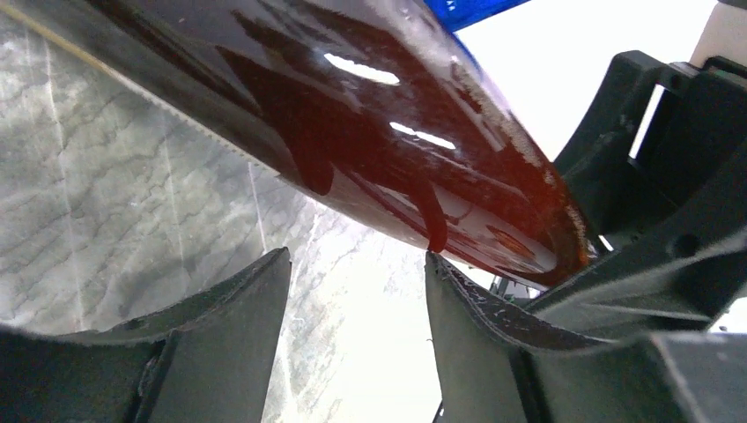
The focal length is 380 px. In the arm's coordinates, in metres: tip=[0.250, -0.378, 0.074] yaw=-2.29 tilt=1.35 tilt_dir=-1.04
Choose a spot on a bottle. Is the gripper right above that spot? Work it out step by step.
Bottle: at (352, 114)
Going straight down, the gripper lands at: (261, 269)
Offset right in the image ≈ -0.045 m, after correcting for the viewing angle (in raw pixels, the point is right of the landing spot)
Offset up in the image ≈ 0.030 m
Image right, in the arm's axes = (cos(yaw), sin(yaw)) = (cos(-2.29), sin(-2.29)) = (-0.659, -0.752)
Image up, in the arm's axes = (-sin(yaw), cos(yaw)) = (0.752, -0.659)
Move = offset right × image right + offset up × image up = -0.045 × (-0.659, -0.752) + 0.030 × (0.752, -0.659) = (0.052, 0.014) m
Target = tip + move = (0.250, -0.378) + (0.052, 0.014) = (0.302, -0.364) m
Length of the move = √(0.052² + 0.014²) = 0.054 m
Lined up (within 0.02 m)? 0.054 ≥ 0.02, so no
